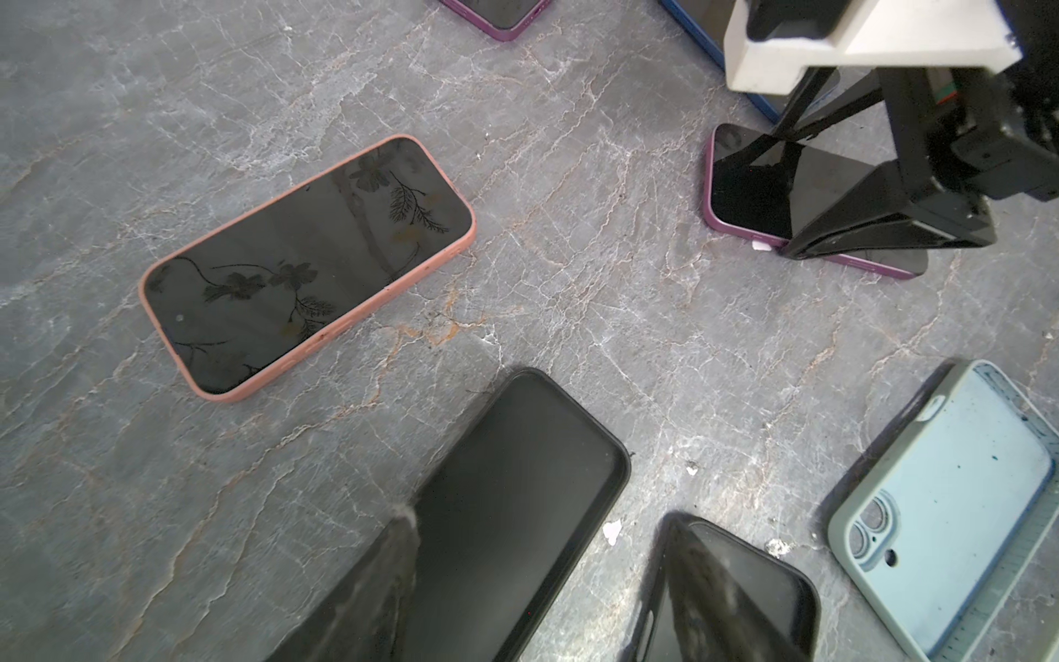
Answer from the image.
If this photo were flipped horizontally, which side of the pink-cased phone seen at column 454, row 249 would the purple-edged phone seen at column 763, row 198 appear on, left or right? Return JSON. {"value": "left"}
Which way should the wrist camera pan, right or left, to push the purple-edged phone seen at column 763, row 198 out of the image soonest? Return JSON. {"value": "left"}
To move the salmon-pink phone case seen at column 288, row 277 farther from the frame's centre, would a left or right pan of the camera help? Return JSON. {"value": "right"}
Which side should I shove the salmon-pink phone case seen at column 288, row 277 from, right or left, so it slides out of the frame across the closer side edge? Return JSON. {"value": "right"}
